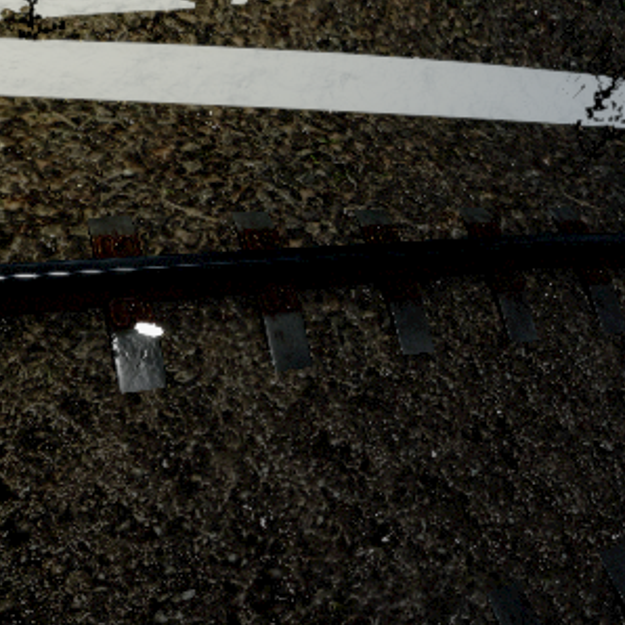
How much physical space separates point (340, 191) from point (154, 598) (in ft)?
7.12

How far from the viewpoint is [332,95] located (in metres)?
4.11

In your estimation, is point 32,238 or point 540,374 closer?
point 32,238

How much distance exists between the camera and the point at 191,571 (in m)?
2.45

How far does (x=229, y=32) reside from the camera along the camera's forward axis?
13.1ft

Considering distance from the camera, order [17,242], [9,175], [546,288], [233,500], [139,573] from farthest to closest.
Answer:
[546,288], [9,175], [17,242], [233,500], [139,573]

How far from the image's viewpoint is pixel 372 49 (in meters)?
4.42

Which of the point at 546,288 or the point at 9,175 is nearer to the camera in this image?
the point at 9,175

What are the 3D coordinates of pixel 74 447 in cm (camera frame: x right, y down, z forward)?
(-87, 50, 251)

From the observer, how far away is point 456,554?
282cm

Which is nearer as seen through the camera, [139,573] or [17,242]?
[139,573]

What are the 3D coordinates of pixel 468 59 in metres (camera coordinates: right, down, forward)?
(1.13, -1.81, 4.77)

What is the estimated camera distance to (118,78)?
360 centimetres

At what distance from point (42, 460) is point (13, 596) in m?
0.45

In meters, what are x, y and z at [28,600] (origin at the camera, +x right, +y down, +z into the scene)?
(-0.92, 0.94, 2.24)

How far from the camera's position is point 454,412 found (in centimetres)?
316

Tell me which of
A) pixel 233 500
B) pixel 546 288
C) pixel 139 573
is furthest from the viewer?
pixel 546 288

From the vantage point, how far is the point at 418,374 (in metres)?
3.19

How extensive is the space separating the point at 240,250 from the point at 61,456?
107 centimetres

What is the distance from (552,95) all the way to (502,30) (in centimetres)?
63

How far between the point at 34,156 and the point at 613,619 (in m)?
3.32

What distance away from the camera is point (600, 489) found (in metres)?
3.24

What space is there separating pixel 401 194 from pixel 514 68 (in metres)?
1.98
